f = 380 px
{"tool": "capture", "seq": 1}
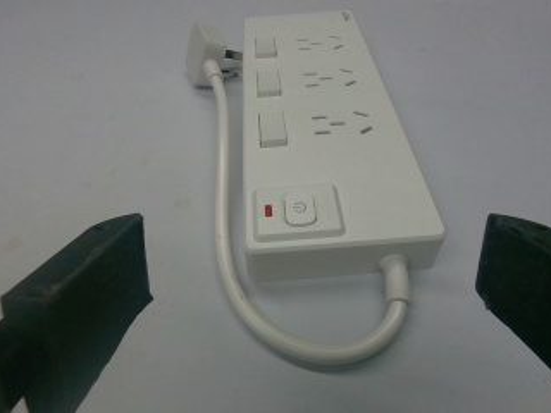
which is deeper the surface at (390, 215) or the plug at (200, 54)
plug at (200, 54)
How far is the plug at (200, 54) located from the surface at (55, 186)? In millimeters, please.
127
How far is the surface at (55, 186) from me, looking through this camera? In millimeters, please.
216
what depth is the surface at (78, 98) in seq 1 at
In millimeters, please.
276
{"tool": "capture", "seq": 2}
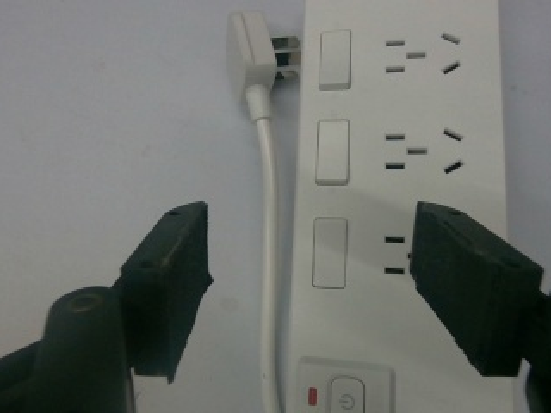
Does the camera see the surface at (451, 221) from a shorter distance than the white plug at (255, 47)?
Yes
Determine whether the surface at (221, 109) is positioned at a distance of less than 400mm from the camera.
Yes
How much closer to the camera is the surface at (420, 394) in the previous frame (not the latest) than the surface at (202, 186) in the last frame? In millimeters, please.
63
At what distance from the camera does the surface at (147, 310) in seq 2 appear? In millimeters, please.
68
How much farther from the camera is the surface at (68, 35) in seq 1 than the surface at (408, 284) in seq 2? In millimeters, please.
206
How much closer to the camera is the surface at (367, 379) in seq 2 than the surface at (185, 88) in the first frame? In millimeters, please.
132
